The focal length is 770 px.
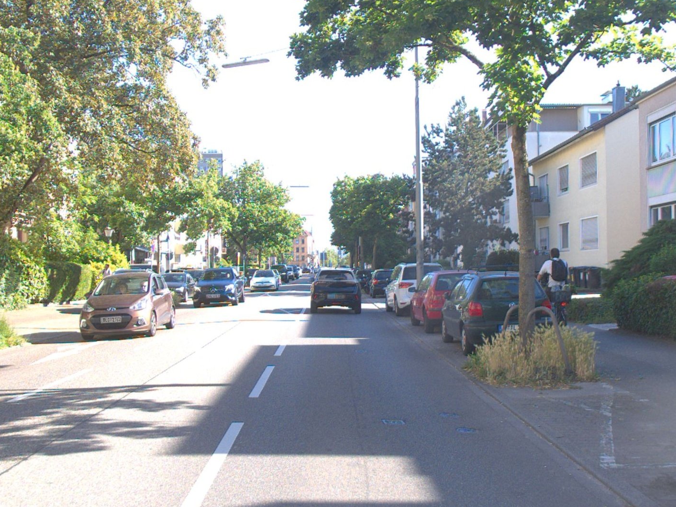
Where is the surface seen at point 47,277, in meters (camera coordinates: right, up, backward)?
(-11.85, -0.92, -31.62)

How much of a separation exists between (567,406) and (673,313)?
689 cm

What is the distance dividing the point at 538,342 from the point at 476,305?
2478 millimetres

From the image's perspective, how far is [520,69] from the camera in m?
10.3

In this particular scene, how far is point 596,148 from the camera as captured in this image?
39172mm

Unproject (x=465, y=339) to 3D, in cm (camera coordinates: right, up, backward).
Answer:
(226, -146, -1368)

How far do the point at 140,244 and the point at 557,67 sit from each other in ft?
171

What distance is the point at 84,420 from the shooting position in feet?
26.2

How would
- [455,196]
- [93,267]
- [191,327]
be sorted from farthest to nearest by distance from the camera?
[455,196] → [93,267] → [191,327]

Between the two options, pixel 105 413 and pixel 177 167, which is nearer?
pixel 105 413

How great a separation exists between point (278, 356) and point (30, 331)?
10.5 metres

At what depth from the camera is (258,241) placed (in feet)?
247

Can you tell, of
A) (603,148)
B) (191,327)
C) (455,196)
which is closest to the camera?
(191,327)

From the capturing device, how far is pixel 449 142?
48.1 m

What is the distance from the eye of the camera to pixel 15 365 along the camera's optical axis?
13.7 m

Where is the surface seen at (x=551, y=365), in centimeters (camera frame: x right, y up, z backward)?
(292, -146, -1053)

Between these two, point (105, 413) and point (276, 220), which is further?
point (276, 220)

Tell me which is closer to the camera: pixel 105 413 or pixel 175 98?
pixel 105 413

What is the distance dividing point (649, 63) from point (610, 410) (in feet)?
14.2

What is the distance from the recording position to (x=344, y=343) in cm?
1619

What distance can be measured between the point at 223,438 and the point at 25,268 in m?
25.7

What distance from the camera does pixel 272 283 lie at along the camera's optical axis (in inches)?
2080

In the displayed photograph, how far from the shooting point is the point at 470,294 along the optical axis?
13474 millimetres
